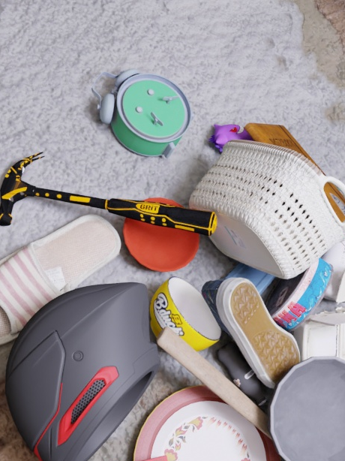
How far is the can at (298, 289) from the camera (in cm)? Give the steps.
Edges: (327, 261), (274, 321)
Real size across the line of sight ≈ 12.6 cm
Apparent size = √((327 − 274)² + (321 − 261)²) = 80 px
Focal length ≈ 690 px
Distance = focal length × real size ÷ apparent size = 690 × 12.6 ÷ 80 = 108.7 cm
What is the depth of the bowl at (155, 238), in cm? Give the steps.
Edges: (122, 235), (200, 235)
Real size across the line of sight ≈ 12.1 cm
Apparent size = 200 − 122 = 78 px
Distance = focal length × real size ÷ apparent size = 690 × 12.1 ÷ 78 = 107.0 cm
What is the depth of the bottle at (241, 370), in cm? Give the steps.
Edges: (221, 346), (265, 406)
Real size across the line of sight ≈ 11.5 cm
Apparent size = √((265 − 221)² + (406 − 346)²) = 74 px
Distance = focal length × real size ÷ apparent size = 690 × 11.5 ÷ 74 = 107.2 cm
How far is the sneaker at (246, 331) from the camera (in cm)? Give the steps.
Edges: (210, 281), (280, 380)
Real size across the line of sight ≈ 18.4 cm
Apparent size = √((280 − 210)² + (380 − 281)²) = 121 px
Distance = focal length × real size ÷ apparent size = 690 × 18.4 ÷ 121 = 104.9 cm
